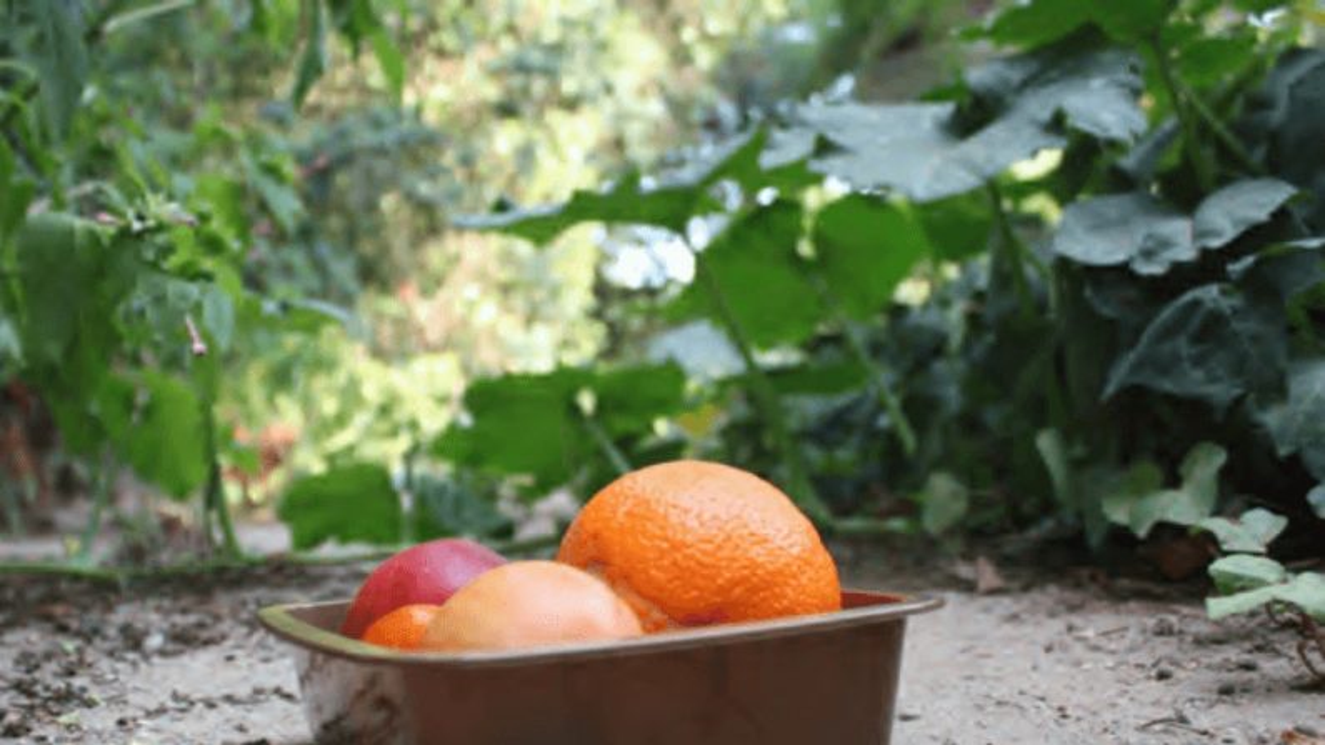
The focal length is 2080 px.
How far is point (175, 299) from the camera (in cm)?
86.7
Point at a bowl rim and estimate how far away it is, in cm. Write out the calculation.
Location: (607, 649)
Endpoints: (267, 629), (942, 604)
Size in the image = √((942 − 267)² + (629 − 604)²) = 675 px
True size ≈ 17.5 cm
Distance = focal length × true size ÷ size in the image = 2080 × 17.5 ÷ 675 = 53.9 cm
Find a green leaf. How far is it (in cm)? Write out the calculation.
Location: (990, 147)
Endpoints: (814, 164), (1140, 84)
Size in the image = √((1140 − 814)² + (164 − 84)²) = 336 px
True size ≈ 15.5 cm
Distance = focal length × true size ÷ size in the image = 2080 × 15.5 ÷ 336 = 96.0 cm
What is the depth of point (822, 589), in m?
0.58
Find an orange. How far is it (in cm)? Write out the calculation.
Location: (704, 547)
Endpoints: (570, 524), (837, 574)
Size in the image = √((837 − 570)² + (574 − 524)²) = 272 px
True size ≈ 7.5 cm
Distance = focal length × true size ÷ size in the image = 2080 × 7.5 ÷ 272 = 57.4 cm
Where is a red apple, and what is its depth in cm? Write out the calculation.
Location: (417, 579)
Endpoints: (340, 625), (487, 547)
Size in the image = √((487 − 340)² + (625 − 547)²) = 166 px
True size ≈ 5.0 cm
Distance = focal length × true size ÷ size in the image = 2080 × 5.0 ÷ 166 = 62.7 cm
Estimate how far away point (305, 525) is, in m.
1.23
